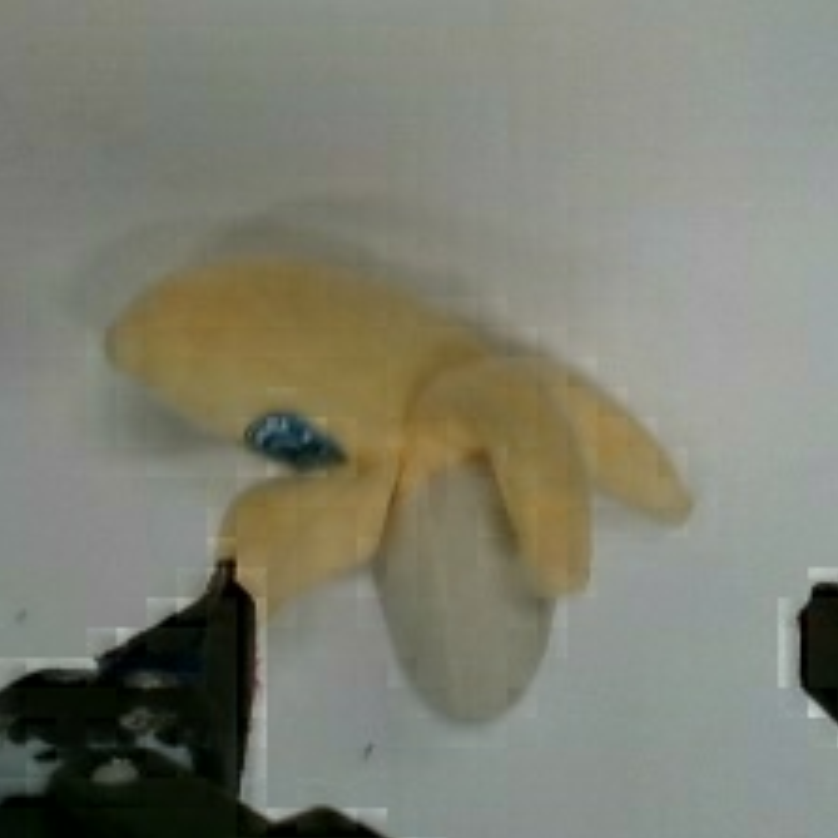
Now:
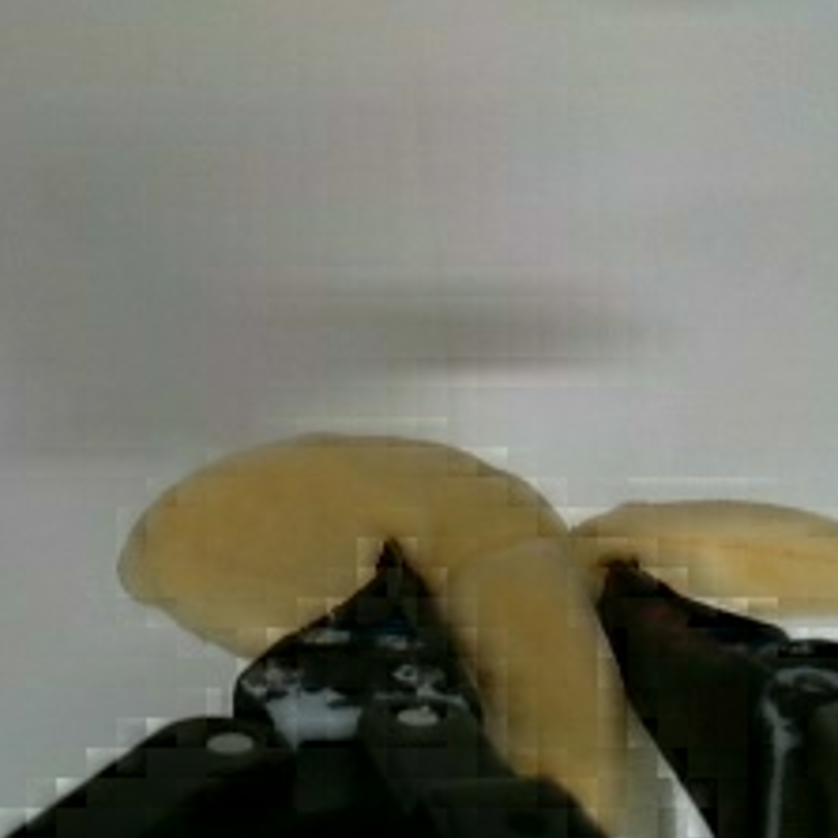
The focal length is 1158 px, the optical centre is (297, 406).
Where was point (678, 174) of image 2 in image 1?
[632, 229]
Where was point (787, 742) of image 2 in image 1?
on the gripper
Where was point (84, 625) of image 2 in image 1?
out of view
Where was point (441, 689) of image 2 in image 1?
on the gripper
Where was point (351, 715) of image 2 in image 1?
on the gripper
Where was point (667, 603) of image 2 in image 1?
on the gripper
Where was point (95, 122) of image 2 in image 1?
out of view
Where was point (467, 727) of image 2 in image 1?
on the gripper
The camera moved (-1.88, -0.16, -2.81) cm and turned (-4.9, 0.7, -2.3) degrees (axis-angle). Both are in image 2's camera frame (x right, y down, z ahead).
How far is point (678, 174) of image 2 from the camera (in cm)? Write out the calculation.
Match in image 1: (632, 229)
Lens distortion: small
With the camera's turn undone = (632, 229) rotated by (4.9, -0.7, 2.3) degrees = (631, 140)
Shift in x = 631 - 678 = -47 px
Pixels from centre = 631 - 297 = 334 px
Depth = (focal length × move right - pixels from centre × move ahead) / shift = (1158 × (-1.88) - 334 × (-2.81)) / (-47) = (-2177.04 - (-938.54)) / (-47) = -1238.5 / (-47) = 26.4 cm
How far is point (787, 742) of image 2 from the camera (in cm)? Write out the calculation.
Match in image 1: it moves with the camera, so can't triangulate
Depth by eye ≈ 12.1 cm
